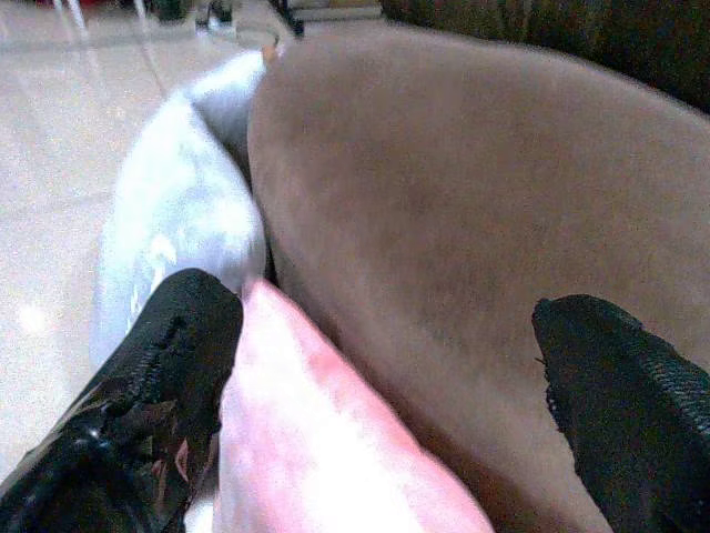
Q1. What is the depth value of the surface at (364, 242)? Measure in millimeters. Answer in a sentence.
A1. The surface at (364, 242) has a depth from the camera of 304 millimeters.

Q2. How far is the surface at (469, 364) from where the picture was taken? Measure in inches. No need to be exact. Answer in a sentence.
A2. From where the picture was taken, the surface at (469, 364) is about 10 inches away.

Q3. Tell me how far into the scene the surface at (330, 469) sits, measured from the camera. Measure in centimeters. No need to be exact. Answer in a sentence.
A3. The surface at (330, 469) appears at a camera distance of 25 centimeters.

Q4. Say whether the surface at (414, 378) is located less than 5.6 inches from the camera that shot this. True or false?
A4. false

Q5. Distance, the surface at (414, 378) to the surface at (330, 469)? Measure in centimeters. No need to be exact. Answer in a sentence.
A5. The direct distance between the surface at (414, 378) and the surface at (330, 469) works out to 7 centimeters.

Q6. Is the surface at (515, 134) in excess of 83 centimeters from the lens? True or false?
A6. false

